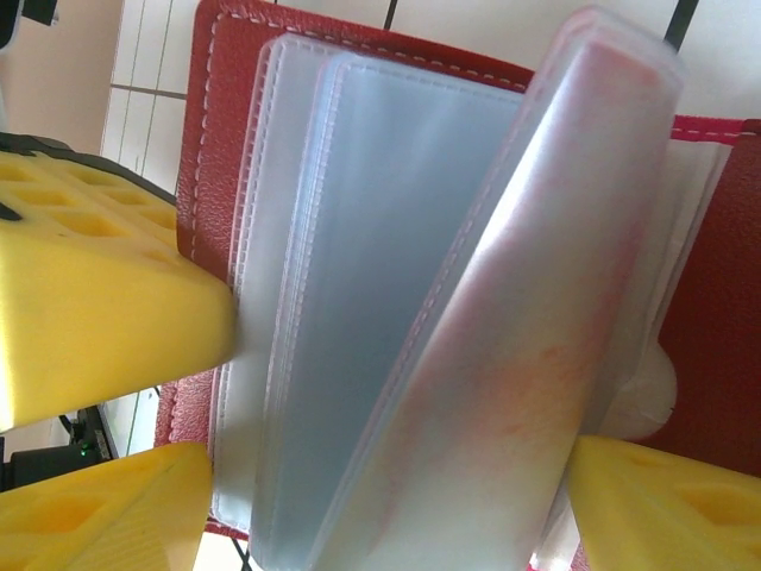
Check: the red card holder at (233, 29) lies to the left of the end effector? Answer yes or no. Yes.
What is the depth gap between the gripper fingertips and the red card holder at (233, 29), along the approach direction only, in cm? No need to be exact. 2 cm.
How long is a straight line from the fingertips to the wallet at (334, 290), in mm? 38 mm.
